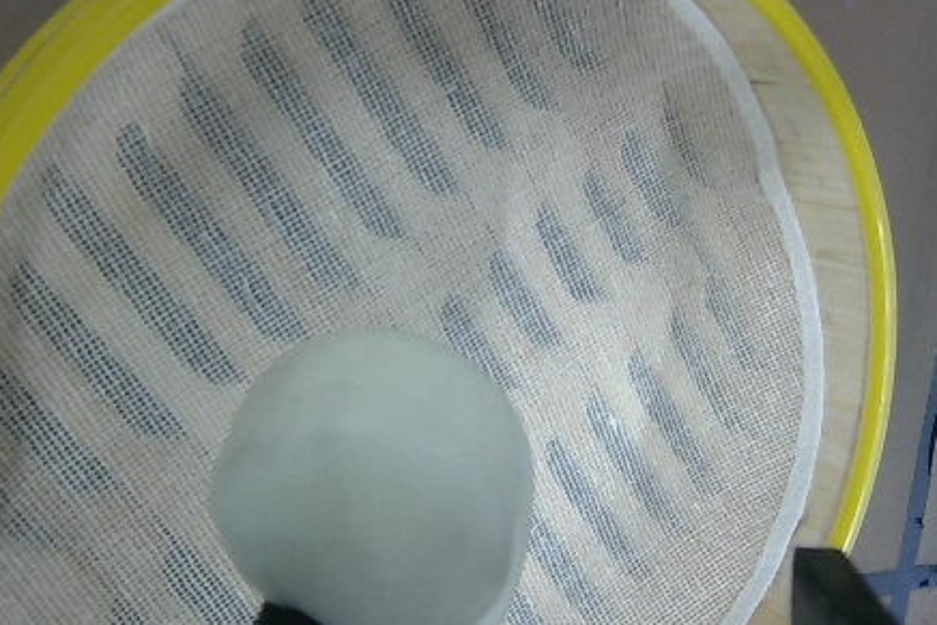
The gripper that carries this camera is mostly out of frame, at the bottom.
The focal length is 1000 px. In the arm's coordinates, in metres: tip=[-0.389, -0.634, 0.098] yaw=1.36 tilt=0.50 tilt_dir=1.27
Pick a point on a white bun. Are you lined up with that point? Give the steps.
White bun: pixel (381, 529)
Spot straight below the gripper: (491, 545)
Gap right in the picture ≈ -0.021 m
Gap up in the picture ≈ 0.008 m
Picture right, in the arm's axes = (cos(yaw), sin(yaw)) = (cos(1.36), sin(1.36)) = (0.209, 0.978)
Picture up, in the arm's axes = (-sin(yaw), cos(yaw)) = (-0.978, 0.209)
Move = gap right × picture right + gap up × picture up = -0.021 × (0.209, 0.978) + 0.008 × (-0.978, 0.209) = (-0.012, -0.019) m
New position = tip + move = (-0.389, -0.634) + (-0.012, -0.019) = (-0.401, -0.653) m
Length of the move = √((-0.012)² + (-0.019)²) = 0.022 m
Lined up (within 0.02 m)? 0.022 ≥ 0.02, so no
